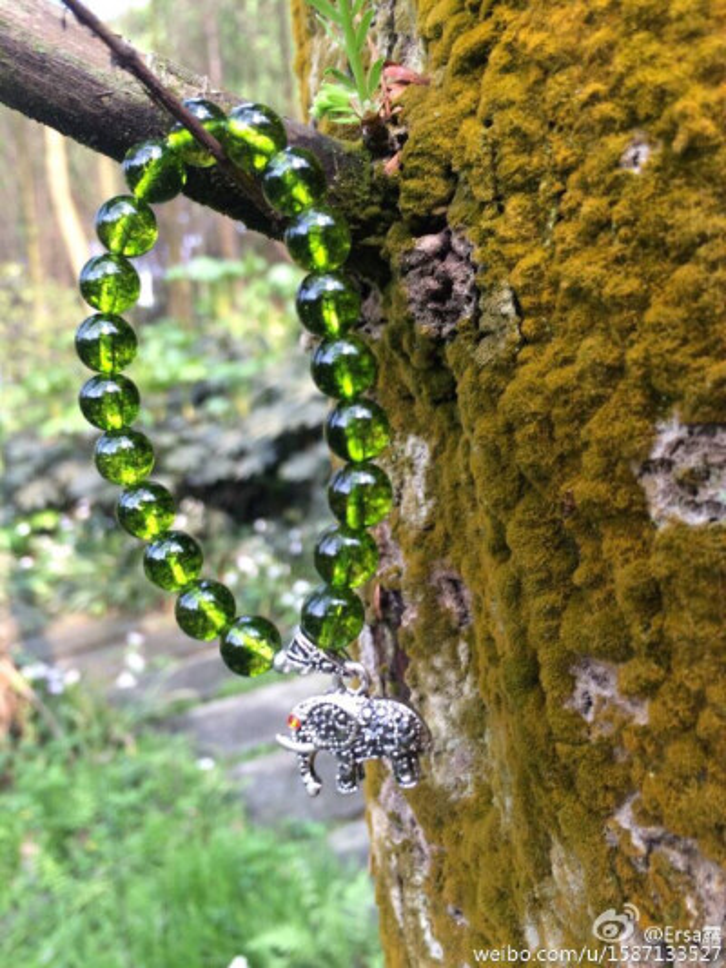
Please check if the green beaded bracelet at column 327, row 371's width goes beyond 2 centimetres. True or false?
True
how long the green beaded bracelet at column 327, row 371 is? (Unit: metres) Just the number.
0.073
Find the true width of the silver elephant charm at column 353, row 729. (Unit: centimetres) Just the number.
2.2
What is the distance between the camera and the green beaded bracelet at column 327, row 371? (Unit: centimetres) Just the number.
14.7
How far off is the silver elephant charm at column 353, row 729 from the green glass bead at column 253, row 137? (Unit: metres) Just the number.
0.076
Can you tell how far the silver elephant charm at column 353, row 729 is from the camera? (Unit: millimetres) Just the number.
154
